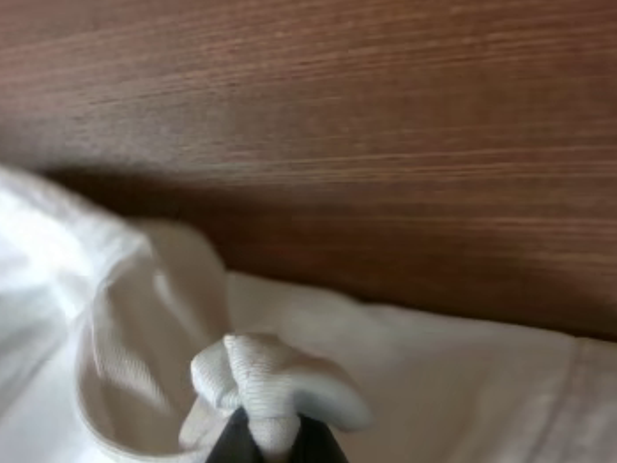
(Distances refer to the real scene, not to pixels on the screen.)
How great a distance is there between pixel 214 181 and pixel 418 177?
0.092 meters

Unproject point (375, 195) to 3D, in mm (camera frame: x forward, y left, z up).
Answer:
(240, -28, 15)

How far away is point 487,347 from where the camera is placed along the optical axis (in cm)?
23.1

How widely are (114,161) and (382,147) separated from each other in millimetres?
132

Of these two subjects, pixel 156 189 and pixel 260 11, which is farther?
pixel 156 189

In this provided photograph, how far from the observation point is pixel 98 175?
0.281m

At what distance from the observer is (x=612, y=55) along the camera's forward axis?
208 millimetres

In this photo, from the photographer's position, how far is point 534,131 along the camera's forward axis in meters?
0.219

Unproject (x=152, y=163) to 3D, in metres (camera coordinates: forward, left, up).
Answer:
(0.270, 0.074, 0.032)

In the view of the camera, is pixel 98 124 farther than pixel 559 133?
Yes

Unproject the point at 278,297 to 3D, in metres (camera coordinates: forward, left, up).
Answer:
(0.253, 0.014, -0.029)

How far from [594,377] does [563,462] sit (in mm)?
34

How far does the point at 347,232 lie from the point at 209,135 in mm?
77

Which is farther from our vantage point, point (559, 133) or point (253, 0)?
point (253, 0)

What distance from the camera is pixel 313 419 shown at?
0.086 meters

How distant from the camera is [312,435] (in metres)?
0.080

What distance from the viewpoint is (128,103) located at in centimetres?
27.2

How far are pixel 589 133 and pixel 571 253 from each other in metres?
0.045

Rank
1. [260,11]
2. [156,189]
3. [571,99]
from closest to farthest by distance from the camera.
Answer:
[571,99]
[260,11]
[156,189]

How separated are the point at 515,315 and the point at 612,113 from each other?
8.3cm

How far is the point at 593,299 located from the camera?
0.219 m

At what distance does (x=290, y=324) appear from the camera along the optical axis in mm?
250

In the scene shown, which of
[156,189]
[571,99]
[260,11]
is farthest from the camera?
[156,189]
